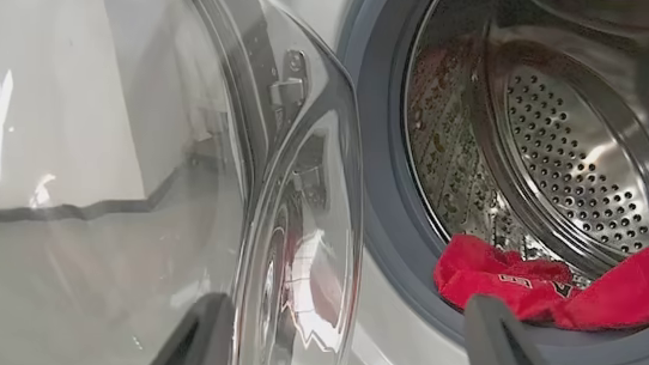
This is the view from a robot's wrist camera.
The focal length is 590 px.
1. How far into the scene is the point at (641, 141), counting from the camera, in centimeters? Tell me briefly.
Around 64.5 centimetres.
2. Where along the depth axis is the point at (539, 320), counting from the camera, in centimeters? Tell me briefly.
Maybe 43.2 centimetres.
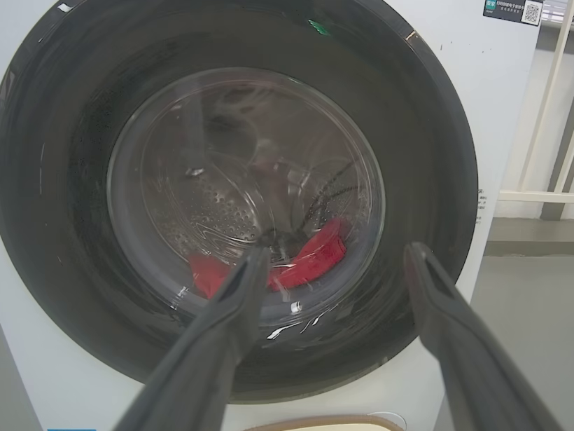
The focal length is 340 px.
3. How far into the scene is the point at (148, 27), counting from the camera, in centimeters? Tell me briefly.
Around 28.5 centimetres.
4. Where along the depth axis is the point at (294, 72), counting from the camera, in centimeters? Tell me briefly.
Maybe 30.7 centimetres.
